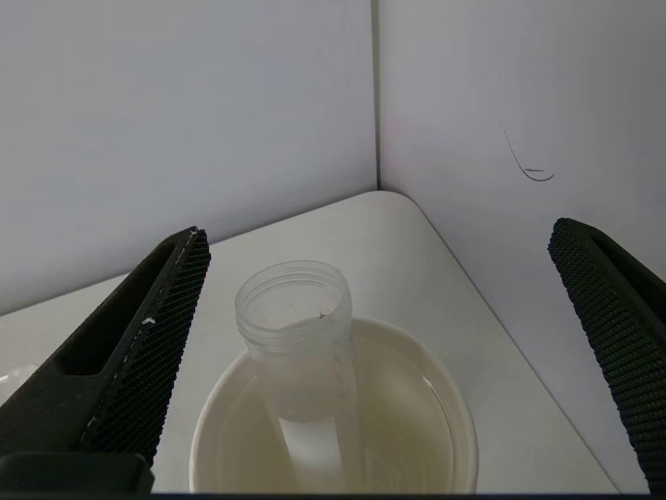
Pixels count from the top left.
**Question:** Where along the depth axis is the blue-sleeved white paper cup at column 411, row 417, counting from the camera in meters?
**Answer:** 0.130m.

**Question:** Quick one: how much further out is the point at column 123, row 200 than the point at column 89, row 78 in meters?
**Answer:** 0.053m.

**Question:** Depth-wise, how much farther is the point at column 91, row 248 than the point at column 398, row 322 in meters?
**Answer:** 0.039m.

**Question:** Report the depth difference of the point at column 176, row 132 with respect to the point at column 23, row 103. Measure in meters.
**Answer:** 0.037m.

